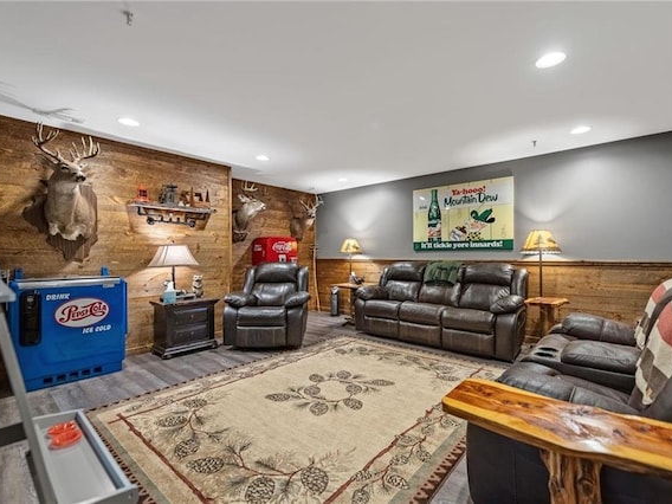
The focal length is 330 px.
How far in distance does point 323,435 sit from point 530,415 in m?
1.40

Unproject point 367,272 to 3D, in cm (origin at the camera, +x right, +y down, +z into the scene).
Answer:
(59, 38, 616)

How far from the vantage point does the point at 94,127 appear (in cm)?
338

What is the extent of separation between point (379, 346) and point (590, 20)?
348 cm

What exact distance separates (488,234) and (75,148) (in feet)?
16.6

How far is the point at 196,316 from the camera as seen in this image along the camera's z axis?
3987 millimetres

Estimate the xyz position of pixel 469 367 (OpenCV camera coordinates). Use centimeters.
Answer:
(136, 117, 333)

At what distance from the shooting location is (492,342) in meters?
3.55

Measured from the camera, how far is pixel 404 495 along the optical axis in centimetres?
161

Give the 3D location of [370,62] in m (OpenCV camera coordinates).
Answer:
(0.24, -1.28, 2.24)

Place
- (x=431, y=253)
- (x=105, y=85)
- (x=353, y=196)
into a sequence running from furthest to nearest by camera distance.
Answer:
(x=353, y=196), (x=431, y=253), (x=105, y=85)

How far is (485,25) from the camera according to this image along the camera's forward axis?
1.86 meters

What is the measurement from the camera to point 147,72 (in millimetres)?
2410

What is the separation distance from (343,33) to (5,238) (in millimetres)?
3531

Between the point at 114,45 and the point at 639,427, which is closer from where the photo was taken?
the point at 639,427

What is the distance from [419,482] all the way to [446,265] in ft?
10.6

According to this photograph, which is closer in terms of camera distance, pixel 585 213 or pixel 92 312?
pixel 92 312

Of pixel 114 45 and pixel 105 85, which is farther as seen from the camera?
pixel 105 85

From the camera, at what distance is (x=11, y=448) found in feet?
6.73

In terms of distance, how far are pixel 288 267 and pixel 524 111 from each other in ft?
10.8

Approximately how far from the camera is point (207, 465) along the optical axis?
1860 mm

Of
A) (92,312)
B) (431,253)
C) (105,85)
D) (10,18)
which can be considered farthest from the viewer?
(431,253)

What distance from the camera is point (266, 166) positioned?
15.8ft
